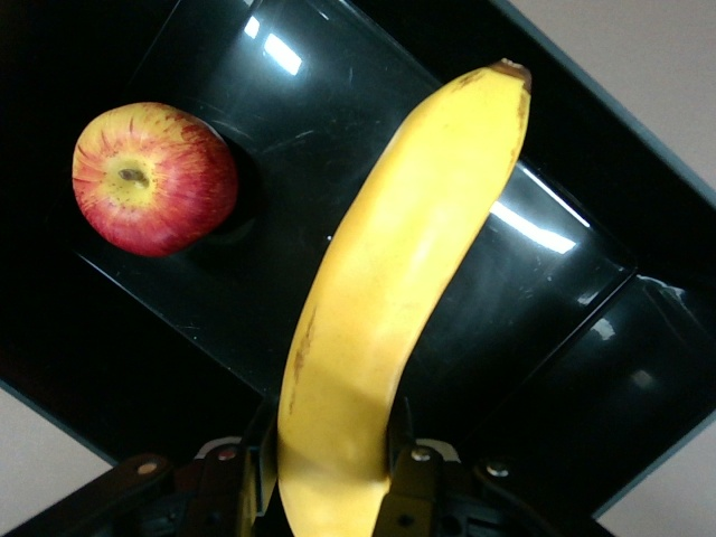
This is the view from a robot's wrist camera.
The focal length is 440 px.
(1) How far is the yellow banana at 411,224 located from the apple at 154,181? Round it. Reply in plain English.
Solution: The real-world distance between the yellow banana at 411,224 and the apple at 154,181 is approximately 5 in.
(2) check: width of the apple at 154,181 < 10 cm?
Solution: yes
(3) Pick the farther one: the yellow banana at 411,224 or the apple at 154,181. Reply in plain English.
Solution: Measured from the camera, the farther of the yellow banana at 411,224 and the apple at 154,181 is the apple.
